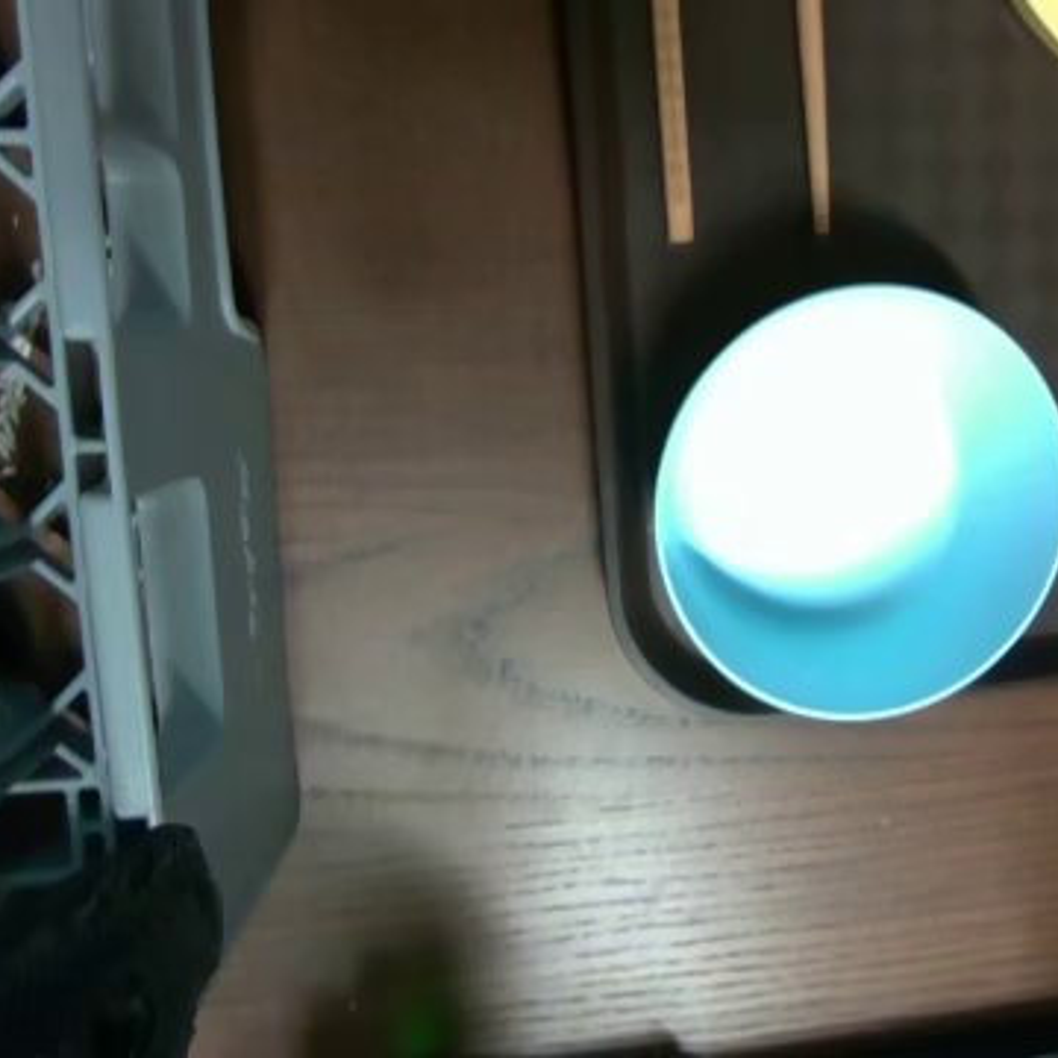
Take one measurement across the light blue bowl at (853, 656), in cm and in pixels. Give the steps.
True span: about 11.9 cm
Edge pixels: (864, 286), (864, 718)
Apparent span = 718 - 286 = 432 px
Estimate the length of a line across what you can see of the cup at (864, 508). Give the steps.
True span: about 11.9 cm
Edge pixels: (864, 286), (864, 718)
Apparent span = 718 - 286 = 432 px
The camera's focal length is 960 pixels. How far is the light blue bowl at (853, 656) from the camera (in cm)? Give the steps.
Depth = focal length * true span / apparent span = 960 * 11.9 / 432 = 26.4 cm
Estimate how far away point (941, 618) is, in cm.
29.0
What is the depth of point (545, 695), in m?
0.305
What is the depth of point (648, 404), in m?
0.292
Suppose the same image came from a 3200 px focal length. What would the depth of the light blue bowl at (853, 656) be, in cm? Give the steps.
Depth = focal length * true span / apparent span = 3200 * 11.9 / 432 = 88.1 cm
